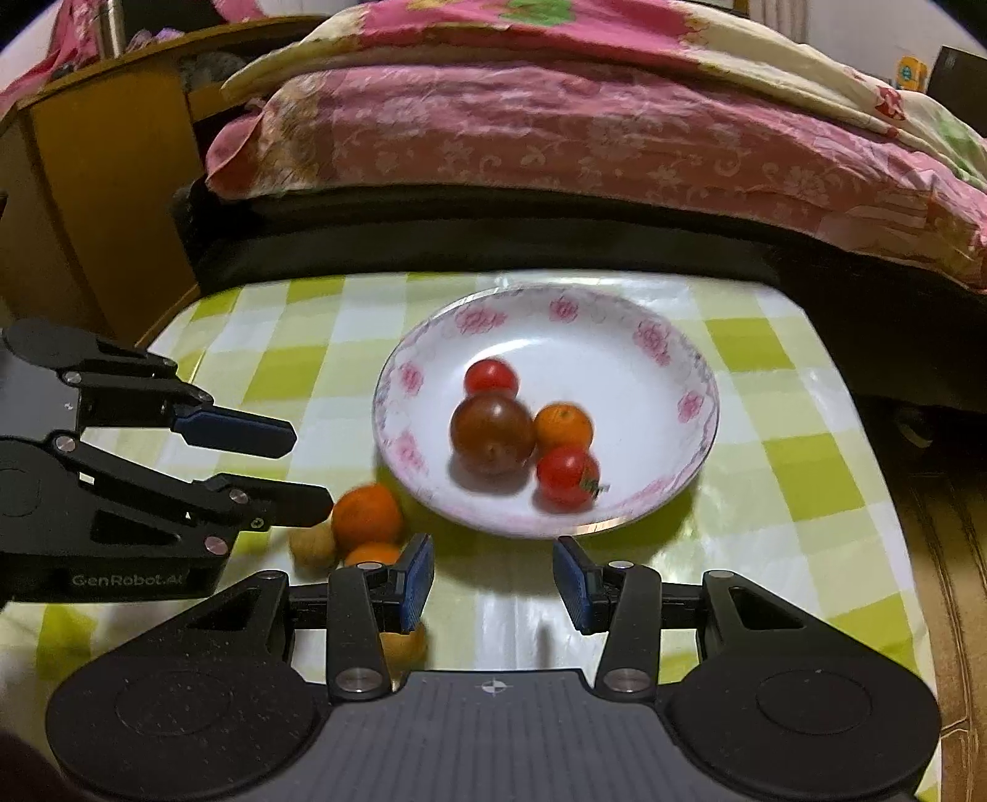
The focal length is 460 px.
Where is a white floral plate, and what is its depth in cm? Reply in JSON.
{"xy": [679, 456], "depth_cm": 20.7}
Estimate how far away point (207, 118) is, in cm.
60.7
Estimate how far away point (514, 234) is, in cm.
33.1
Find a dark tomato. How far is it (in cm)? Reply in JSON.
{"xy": [491, 426], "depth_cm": 20.6}
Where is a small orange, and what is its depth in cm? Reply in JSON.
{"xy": [563, 426], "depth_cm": 21.7}
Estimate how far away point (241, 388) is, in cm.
29.1
